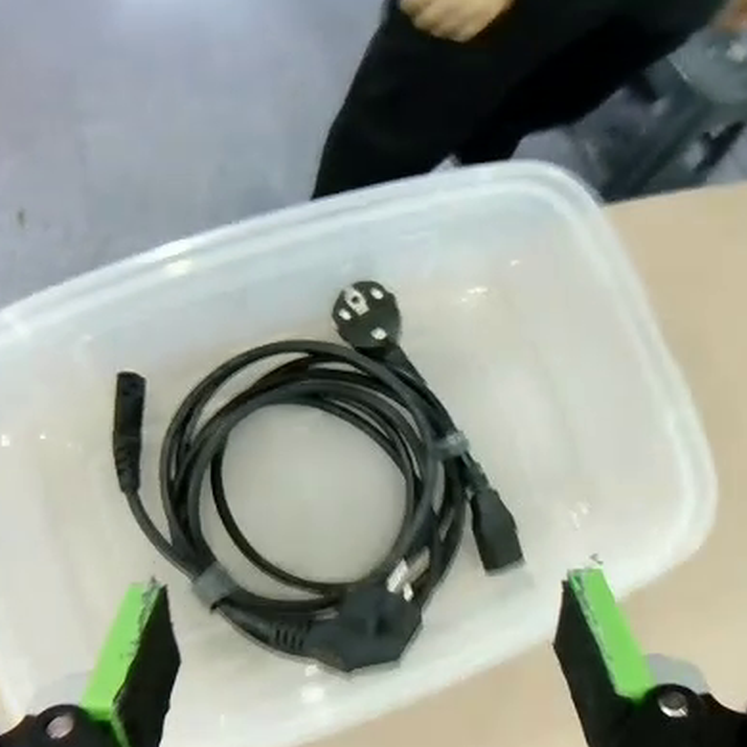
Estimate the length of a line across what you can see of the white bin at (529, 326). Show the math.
True size ~ 21.7 cm
Opposite edges: (229, 229), (398, 706)
Apparent size = sqrt((398 - 229)**2 + (706 - 229)**2) = 506 px
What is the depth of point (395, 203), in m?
0.316
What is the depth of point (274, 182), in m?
1.381
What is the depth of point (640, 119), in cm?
150.1
